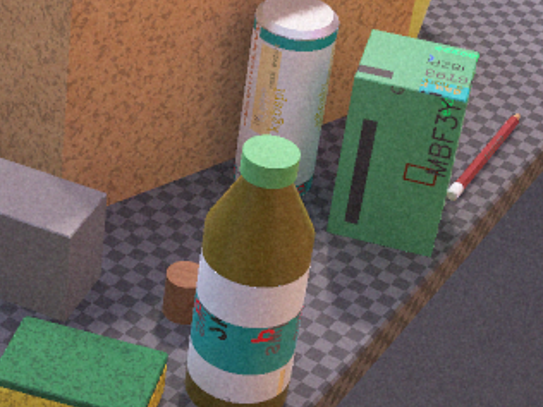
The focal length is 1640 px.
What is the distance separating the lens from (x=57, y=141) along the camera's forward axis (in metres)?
1.01

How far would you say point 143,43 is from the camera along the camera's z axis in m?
1.01

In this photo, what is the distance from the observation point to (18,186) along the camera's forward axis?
96.4cm

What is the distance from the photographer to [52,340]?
91.3 centimetres

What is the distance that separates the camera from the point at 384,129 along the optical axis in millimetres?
1019

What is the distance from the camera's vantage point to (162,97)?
1046 millimetres

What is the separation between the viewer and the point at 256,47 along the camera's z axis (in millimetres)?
1033

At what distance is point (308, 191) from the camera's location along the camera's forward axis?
1.11 meters
